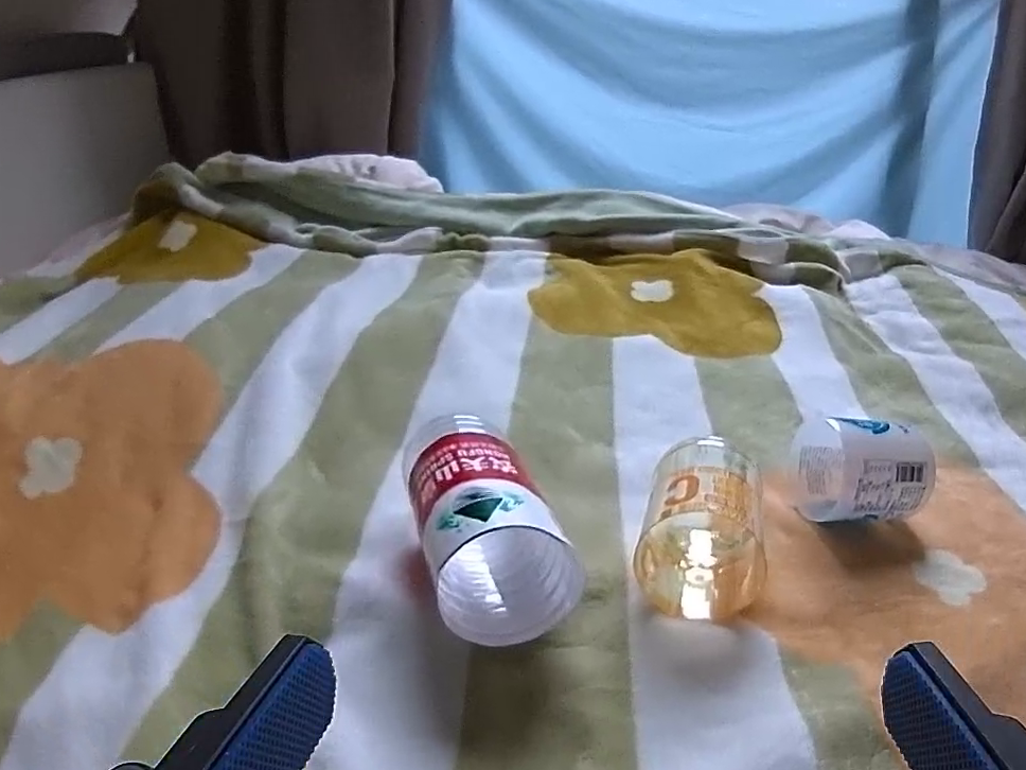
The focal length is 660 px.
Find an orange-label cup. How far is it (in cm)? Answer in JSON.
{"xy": [703, 526], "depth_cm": 29.1}
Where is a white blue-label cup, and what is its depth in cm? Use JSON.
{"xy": [867, 468], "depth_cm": 34.4}
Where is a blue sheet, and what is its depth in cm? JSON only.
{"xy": [697, 65], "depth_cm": 103.2}
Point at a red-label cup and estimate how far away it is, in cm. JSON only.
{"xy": [491, 531], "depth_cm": 24.9}
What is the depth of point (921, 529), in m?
0.378
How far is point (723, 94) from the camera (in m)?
1.062
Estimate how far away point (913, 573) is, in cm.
34.2
